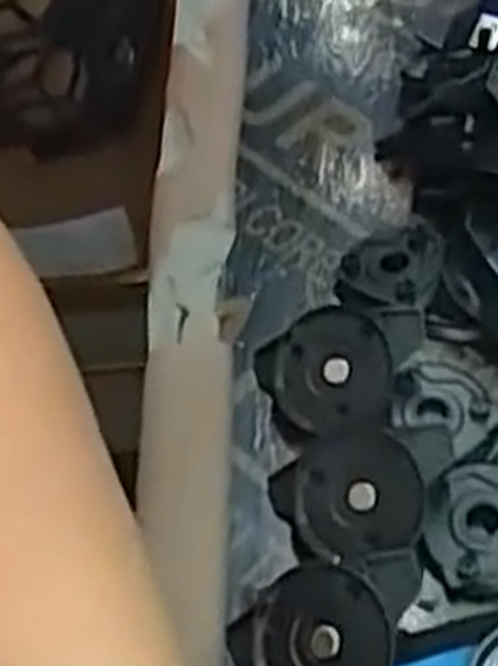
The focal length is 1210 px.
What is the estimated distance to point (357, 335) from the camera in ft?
1.333

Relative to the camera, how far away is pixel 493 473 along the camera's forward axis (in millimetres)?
393

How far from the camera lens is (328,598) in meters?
0.359

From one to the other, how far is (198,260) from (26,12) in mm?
218

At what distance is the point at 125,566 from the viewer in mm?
317

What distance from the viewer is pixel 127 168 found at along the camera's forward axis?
688 millimetres

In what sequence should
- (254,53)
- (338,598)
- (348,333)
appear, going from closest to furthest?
(338,598) < (348,333) < (254,53)

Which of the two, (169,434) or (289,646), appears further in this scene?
(169,434)

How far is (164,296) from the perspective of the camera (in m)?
0.448

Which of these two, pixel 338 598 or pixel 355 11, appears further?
pixel 355 11

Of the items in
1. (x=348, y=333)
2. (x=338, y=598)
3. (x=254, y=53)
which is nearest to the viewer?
(x=338, y=598)

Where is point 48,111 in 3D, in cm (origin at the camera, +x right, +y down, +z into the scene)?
(-11.0, -12.1, 65.5)

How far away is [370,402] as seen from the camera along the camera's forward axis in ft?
1.322

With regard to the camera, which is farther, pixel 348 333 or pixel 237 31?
pixel 237 31

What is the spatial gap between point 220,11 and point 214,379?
189 millimetres

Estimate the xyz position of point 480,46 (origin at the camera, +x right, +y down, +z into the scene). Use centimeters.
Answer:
(9.6, -11.8, 48.9)

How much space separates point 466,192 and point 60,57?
0.937ft

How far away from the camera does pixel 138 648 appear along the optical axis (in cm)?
29.5

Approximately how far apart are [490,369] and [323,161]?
0.114 meters

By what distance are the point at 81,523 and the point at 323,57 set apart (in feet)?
0.885

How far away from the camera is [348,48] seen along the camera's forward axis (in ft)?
1.715

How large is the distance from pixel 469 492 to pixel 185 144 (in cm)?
18.3

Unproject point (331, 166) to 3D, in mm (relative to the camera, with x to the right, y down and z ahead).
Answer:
(33, -67, 481)
